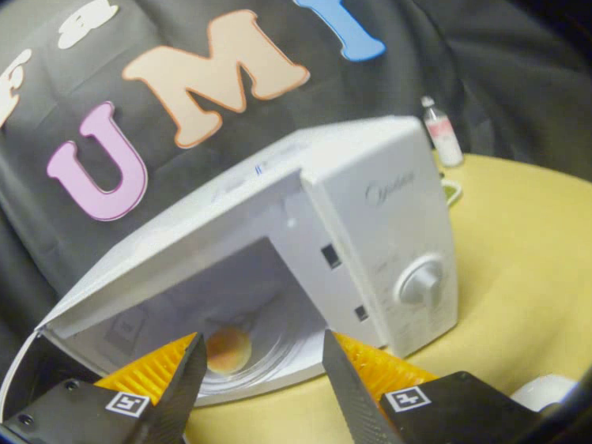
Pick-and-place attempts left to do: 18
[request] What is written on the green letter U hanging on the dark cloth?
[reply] The letter U is pink-purple rather than green, and nothing is written on it.
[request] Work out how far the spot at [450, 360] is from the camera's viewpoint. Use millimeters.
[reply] about 198 mm
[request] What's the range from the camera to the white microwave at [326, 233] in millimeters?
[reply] about 180 mm
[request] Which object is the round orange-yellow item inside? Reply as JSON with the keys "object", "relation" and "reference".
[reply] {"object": "round orange-yellow item", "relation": "in", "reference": "microwave"}
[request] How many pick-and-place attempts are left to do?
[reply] 18 attempts
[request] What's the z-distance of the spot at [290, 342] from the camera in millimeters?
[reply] about 272 mm
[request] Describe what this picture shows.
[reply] A gripper with orange ribbed fingers faces an open white microwave with a round orange-yellow item inside, on a yellow table in front of a black cloth decorated with large colorful letters.
